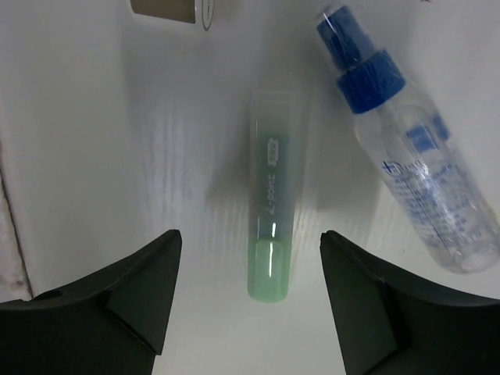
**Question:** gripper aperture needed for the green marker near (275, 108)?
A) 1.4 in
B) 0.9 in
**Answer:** B) 0.9 in

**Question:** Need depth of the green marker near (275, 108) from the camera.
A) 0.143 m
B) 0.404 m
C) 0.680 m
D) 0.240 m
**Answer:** A) 0.143 m

